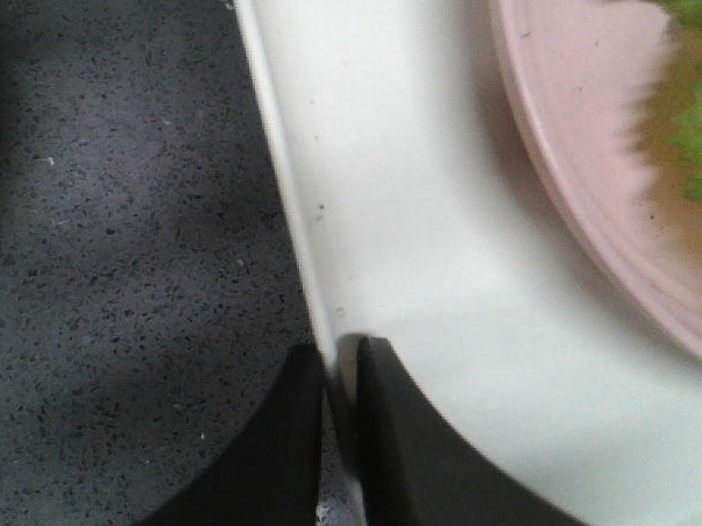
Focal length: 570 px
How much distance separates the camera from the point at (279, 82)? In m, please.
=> Approx. 0.113 meters.
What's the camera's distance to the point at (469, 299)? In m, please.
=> Approx. 0.124 meters.
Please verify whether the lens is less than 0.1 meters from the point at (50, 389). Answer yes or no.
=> No.
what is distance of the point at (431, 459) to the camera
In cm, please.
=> Approx. 7.5 centimeters.
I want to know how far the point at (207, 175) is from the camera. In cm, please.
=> Approx. 23.0 centimeters.
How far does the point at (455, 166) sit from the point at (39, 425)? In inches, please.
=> Approx. 6.9 inches.
